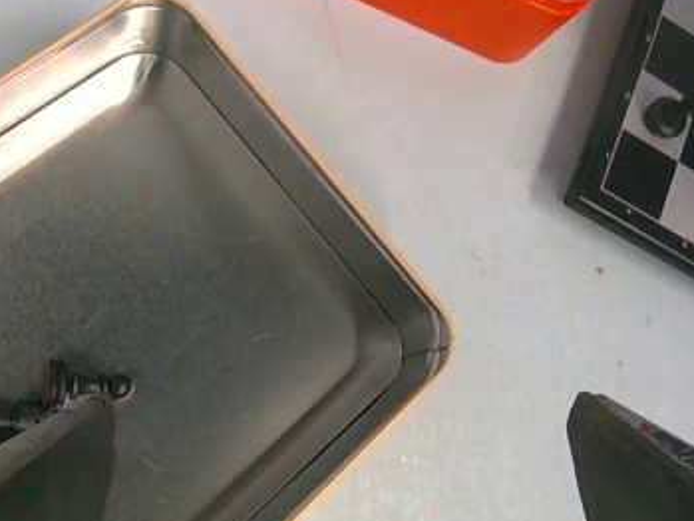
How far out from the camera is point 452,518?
341mm

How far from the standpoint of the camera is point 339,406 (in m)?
0.330

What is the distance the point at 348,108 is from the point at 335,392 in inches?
5.16

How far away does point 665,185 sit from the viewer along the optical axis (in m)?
0.386

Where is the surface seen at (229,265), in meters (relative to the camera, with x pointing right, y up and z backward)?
(-0.049, -0.002, -0.327)

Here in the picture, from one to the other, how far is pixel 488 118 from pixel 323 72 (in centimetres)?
8.5

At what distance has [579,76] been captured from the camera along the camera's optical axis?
0.408 metres

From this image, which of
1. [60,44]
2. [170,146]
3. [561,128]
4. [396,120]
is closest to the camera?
[60,44]

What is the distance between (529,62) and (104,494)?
0.325m

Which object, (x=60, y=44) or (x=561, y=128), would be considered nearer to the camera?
(x=60, y=44)

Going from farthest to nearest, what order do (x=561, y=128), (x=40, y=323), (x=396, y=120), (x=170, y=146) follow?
(x=561, y=128)
(x=396, y=120)
(x=170, y=146)
(x=40, y=323)

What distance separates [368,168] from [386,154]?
0.038ft

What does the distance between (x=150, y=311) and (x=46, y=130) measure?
0.274 ft

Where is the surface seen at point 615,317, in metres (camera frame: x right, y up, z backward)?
(0.134, -0.028, -0.386)

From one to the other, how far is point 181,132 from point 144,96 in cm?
2.1

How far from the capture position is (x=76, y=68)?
301 millimetres

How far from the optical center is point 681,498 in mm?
96

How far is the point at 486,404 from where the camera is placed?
35.6 cm

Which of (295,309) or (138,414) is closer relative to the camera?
(138,414)

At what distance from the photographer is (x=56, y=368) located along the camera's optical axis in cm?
28.1

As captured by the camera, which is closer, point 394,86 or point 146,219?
point 146,219

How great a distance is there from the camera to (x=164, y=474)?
11.96 inches

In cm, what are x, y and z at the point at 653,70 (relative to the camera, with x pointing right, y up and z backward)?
(15.5, 9.6, -39.7)
